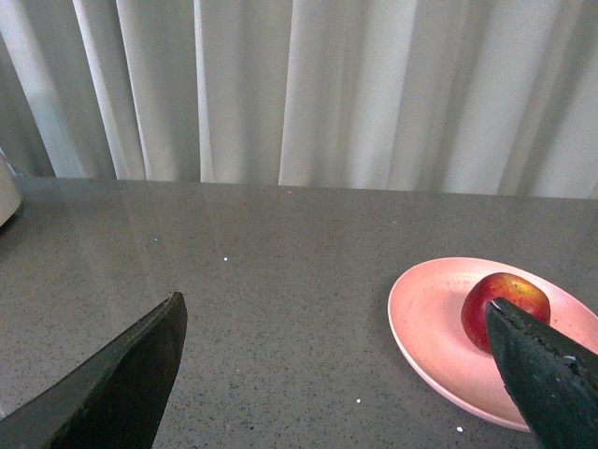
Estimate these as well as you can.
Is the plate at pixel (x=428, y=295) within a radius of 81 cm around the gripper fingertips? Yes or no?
Yes.
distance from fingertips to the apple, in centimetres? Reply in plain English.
33.2 cm, roughly.
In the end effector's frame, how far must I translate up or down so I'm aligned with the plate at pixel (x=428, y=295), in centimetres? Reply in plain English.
It's 22.9 cm down in the gripper's frame.
